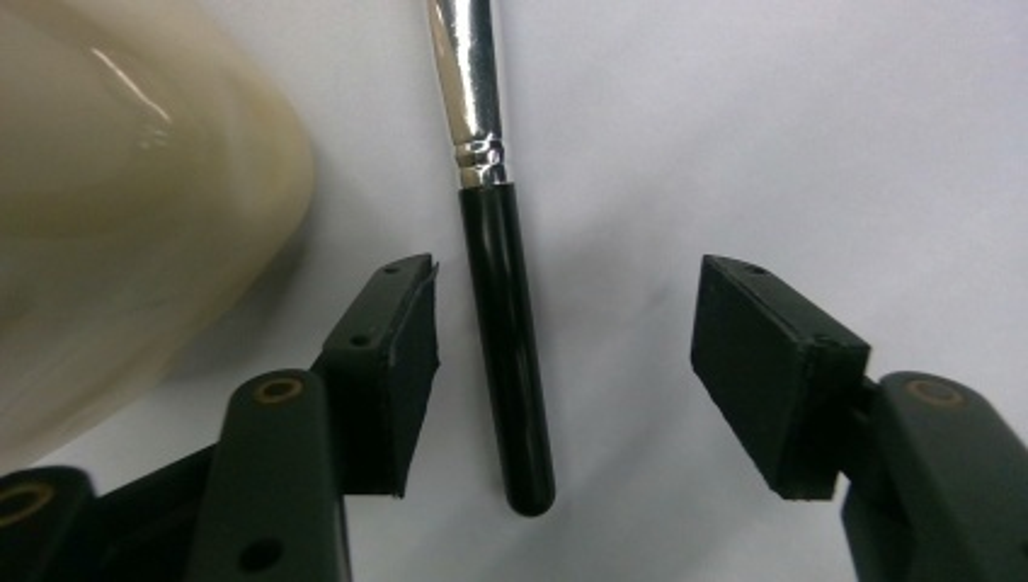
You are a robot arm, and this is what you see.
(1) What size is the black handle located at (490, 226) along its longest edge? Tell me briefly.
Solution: The span of the black handle located at (490, 226) along its longest direction is 0.073 m.
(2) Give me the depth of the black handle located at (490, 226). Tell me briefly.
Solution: In camera coordinates, the black handle located at (490, 226) has a depth of 0.109 m.
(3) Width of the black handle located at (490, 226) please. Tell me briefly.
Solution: The real-world width of the black handle located at (490, 226) is close to 0.011 m.
